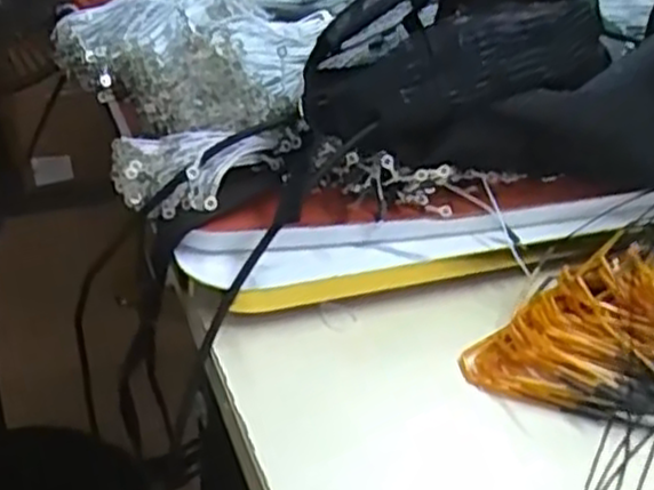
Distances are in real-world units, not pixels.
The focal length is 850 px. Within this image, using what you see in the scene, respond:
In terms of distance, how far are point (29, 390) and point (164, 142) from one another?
1.050 meters

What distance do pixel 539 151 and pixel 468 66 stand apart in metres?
0.092

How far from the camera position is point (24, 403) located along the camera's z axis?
1454mm

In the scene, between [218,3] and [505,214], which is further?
[218,3]

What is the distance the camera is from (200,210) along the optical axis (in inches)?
20.16

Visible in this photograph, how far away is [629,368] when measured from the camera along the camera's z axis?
0.462 m

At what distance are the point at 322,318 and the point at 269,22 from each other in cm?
25.8

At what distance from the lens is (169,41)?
603 mm

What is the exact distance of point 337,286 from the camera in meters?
0.506

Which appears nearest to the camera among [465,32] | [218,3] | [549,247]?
[465,32]

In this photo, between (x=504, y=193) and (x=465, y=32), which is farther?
(x=504, y=193)

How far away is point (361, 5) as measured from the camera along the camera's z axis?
1.783 ft

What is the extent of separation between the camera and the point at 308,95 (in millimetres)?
527

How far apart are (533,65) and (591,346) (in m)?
0.174

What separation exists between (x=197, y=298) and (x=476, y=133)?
7.85 inches

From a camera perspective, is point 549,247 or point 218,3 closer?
point 549,247

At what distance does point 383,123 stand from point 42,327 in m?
1.045

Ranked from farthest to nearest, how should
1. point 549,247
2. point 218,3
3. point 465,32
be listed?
1. point 218,3
2. point 549,247
3. point 465,32

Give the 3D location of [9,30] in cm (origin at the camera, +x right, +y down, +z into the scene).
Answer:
(-29.6, -20.1, 79.1)

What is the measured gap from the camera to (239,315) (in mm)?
495

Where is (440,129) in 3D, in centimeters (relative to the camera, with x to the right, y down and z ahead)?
(6.9, -7.0, 51.9)

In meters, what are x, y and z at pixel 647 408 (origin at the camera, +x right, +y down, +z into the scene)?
(0.169, 0.086, 0.453)

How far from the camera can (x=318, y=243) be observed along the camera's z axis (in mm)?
518
